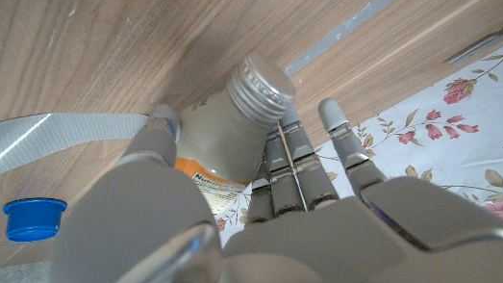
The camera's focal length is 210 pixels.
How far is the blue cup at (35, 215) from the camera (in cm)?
36.5
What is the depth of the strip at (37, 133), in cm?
23.0
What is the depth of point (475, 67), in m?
0.366
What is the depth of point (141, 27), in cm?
17.4
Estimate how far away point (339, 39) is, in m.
0.242
